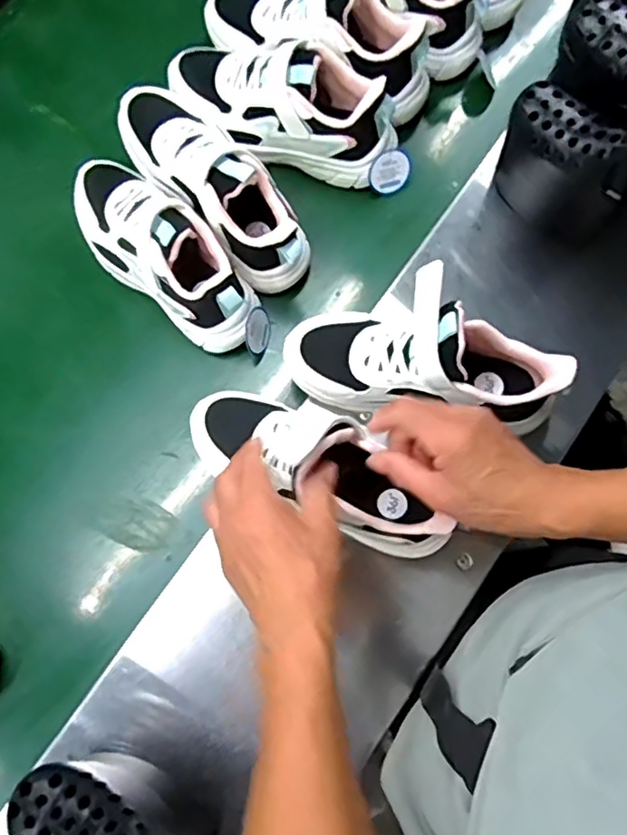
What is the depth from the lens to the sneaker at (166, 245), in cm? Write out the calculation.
Edges: (75, 179), (247, 321)
True size parallel to the image plane ≈ 21.8 cm
Apparent size = √((247 - 75)² + (321 - 179)²) = 223 px
Focal length ≈ 610 px
Distance from the camera = focal length × true size / apparent size = 610 × 21.8 / 223 = 59.6 cm
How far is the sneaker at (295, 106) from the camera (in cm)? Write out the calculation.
Edges: (186, 49), (386, 151)
True size parallel to the image plane ≈ 23.2 cm
Apparent size = √((386 - 186)² + (151 - 49)²) = 225 px
Distance from the camera = focal length × true size / apparent size = 610 × 23.2 / 225 = 62.9 cm
